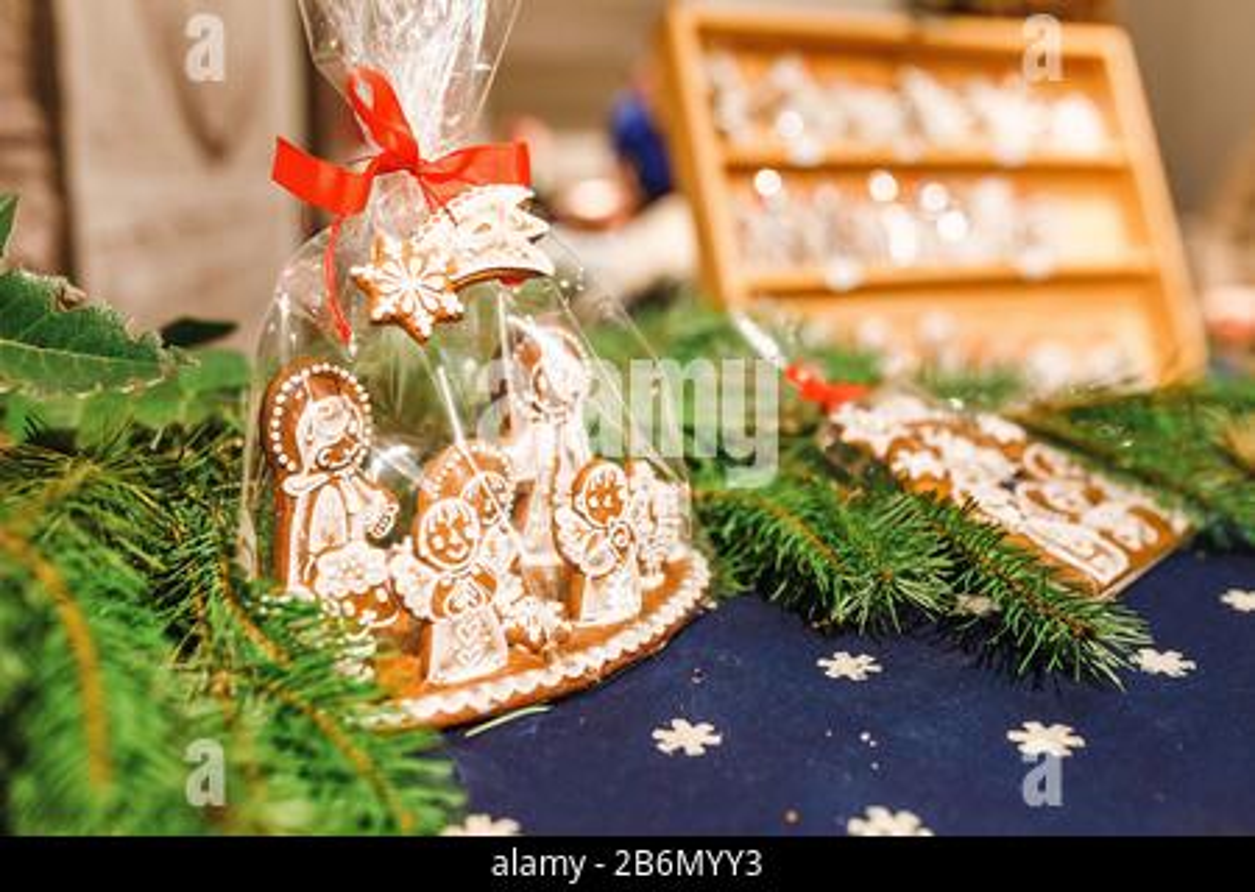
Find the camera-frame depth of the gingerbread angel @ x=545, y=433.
62.8 centimetres.
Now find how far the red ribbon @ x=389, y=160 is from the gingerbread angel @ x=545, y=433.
11.1 centimetres.
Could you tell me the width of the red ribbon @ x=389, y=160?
9.1 centimetres.
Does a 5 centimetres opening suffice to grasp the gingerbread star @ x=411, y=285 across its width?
Yes.
